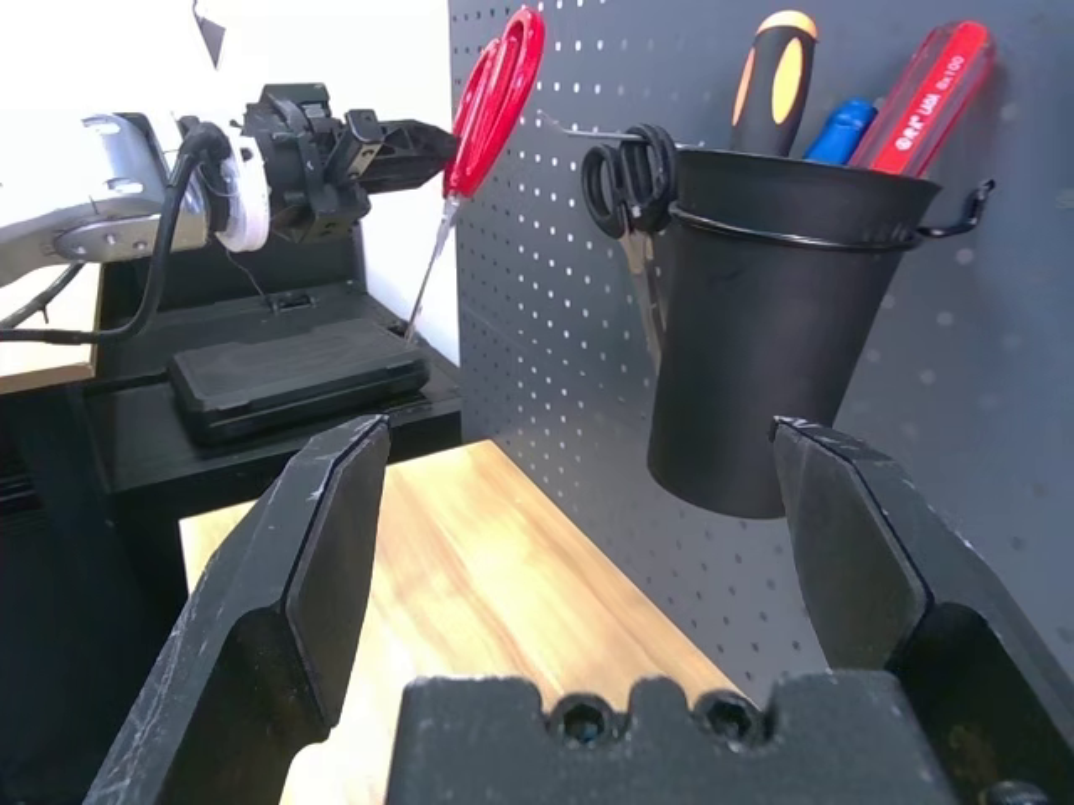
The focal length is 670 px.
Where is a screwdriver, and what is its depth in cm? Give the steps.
Location: (774, 88)
Edges: (743, 75), (808, 90)
Span in the image = sqrt((808 - 743)^2 + (90 - 75)^2) = 67 px
Actual span ≈ 2.4 cm
Depth = focal length * actual span / span in the image = 670 * 2.4 / 67 = 24.0 cm
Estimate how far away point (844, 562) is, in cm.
9.8
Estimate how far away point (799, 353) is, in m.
0.211
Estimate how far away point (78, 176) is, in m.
0.242
